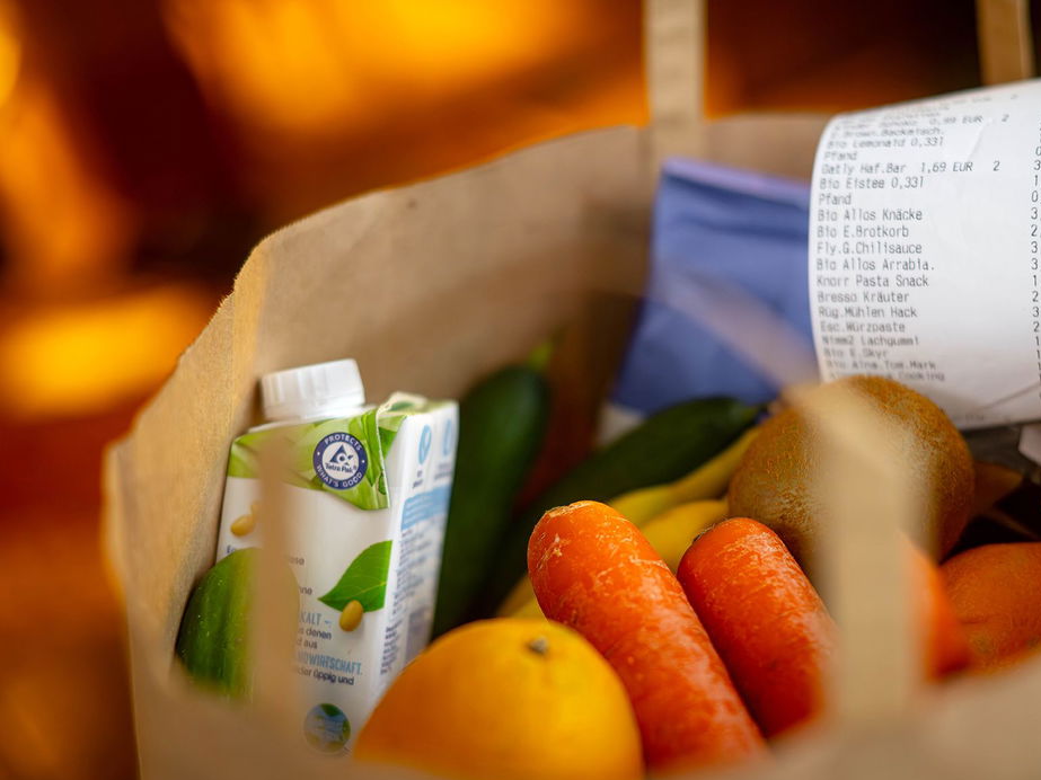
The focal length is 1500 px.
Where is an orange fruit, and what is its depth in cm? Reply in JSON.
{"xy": [512, 711], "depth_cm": 35.1}
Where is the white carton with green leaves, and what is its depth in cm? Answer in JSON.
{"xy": [350, 530], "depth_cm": 44.6}
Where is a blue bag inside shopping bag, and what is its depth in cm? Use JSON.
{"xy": [722, 291], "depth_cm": 55.9}
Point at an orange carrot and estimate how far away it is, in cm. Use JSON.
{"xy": [641, 636], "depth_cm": 39.9}
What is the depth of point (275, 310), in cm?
45.8
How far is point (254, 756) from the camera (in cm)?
32.6
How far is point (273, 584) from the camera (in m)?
0.336
